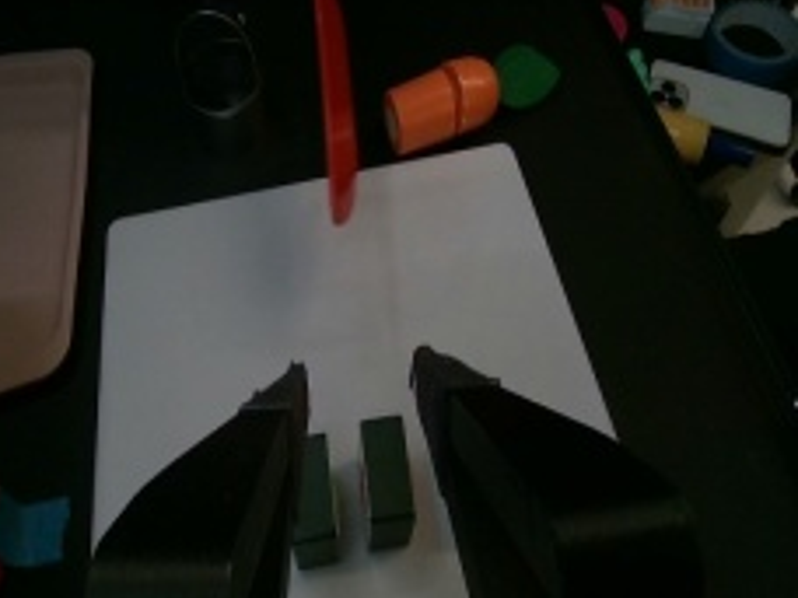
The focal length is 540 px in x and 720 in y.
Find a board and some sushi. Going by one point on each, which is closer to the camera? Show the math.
Board: pixel (432, 264), depth ~ 32.1 cm
Sushi: pixel (390, 473), depth ~ 23.4 cm
Compare the depths: 23.4 < 32.1
Answer: sushi
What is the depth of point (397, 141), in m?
0.356
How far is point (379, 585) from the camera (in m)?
0.248
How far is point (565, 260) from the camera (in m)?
0.322
